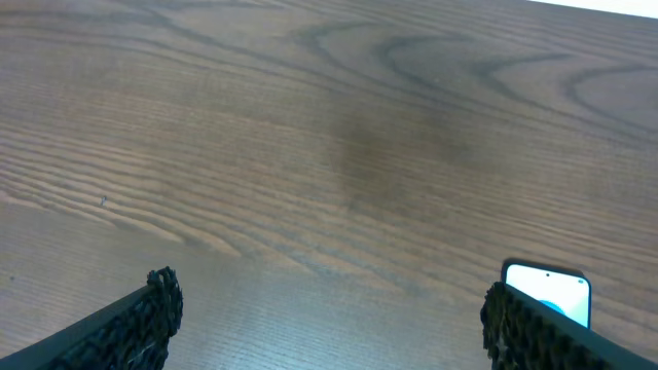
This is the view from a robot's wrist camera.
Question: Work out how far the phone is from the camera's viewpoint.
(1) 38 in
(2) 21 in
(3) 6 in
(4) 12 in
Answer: 4

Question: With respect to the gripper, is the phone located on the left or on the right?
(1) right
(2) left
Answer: 1

